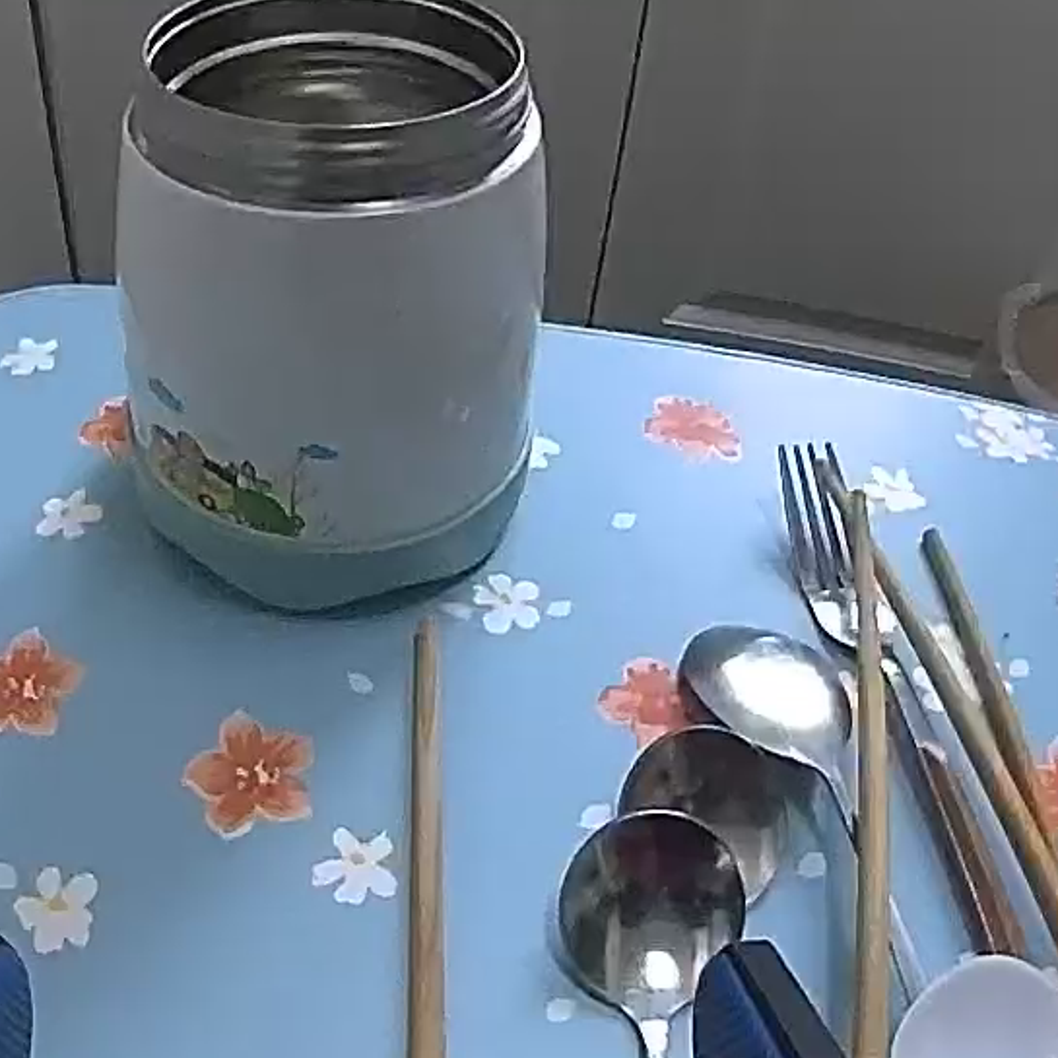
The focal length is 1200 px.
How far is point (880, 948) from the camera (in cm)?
23.4
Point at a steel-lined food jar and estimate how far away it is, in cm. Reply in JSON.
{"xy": [334, 152], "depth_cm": 20.8}
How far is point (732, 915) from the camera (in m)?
0.241
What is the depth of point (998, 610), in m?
0.309
